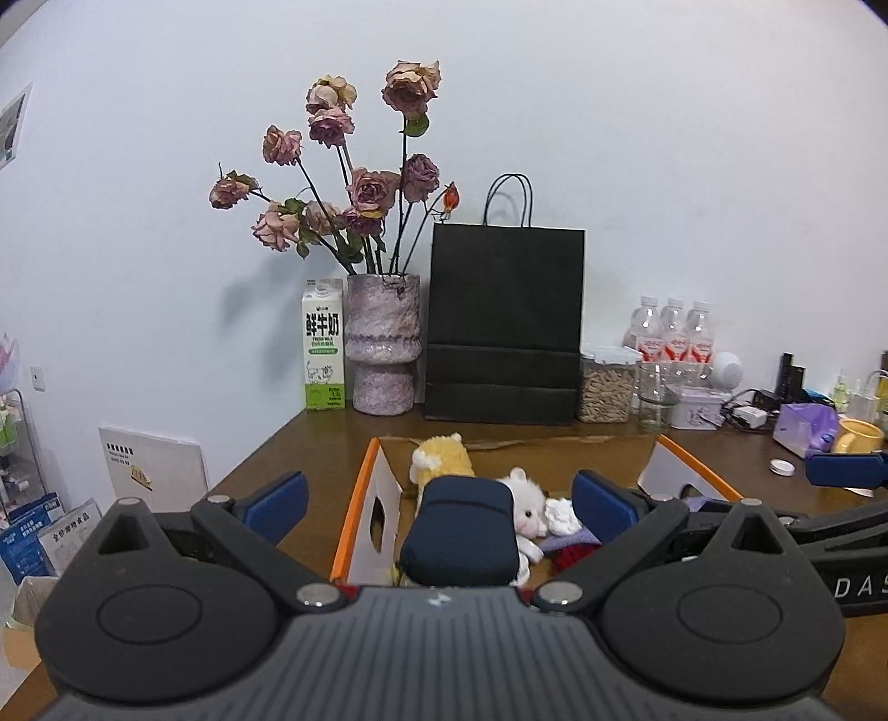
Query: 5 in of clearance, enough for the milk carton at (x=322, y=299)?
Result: yes
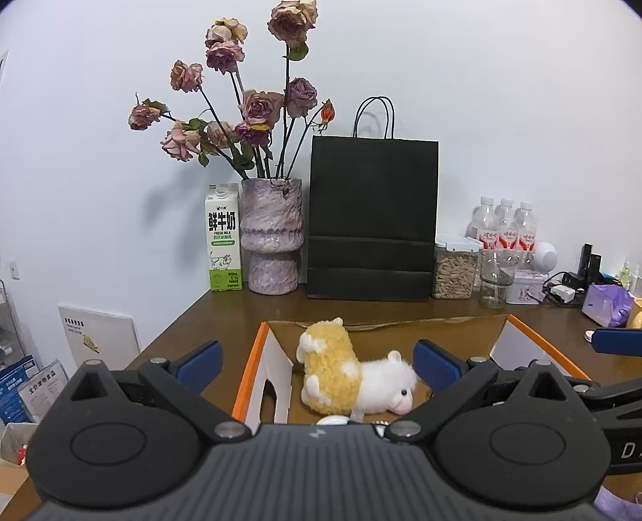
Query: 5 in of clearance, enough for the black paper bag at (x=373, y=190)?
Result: no
